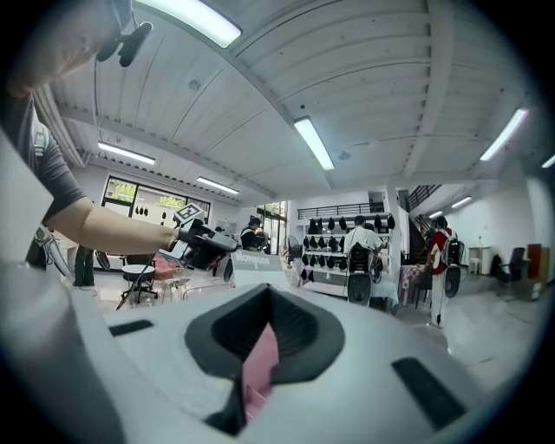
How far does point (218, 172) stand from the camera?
9.334 feet

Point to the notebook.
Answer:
(261, 264)

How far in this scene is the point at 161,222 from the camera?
3.477 metres

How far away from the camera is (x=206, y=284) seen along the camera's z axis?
300.6cm

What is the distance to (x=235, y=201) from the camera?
5.353 metres

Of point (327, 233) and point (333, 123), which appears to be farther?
point (327, 233)

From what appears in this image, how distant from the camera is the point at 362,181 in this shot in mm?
2912

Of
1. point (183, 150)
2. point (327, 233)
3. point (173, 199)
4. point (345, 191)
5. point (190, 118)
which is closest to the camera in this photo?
point (190, 118)

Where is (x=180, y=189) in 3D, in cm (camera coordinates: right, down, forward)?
(-305.9, -108.8, 383.8)

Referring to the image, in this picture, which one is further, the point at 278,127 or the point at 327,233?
the point at 327,233

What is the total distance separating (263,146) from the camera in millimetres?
2155

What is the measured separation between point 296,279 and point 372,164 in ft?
9.197

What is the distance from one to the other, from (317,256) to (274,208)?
153.56 inches

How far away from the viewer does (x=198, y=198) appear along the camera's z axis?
4.376 m

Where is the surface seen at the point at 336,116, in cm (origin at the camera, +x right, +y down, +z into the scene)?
(86.6, -142.1, 138.7)

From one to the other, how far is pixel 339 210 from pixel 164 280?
9276 millimetres

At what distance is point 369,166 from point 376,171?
32.5 centimetres

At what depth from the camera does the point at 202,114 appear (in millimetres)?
1421
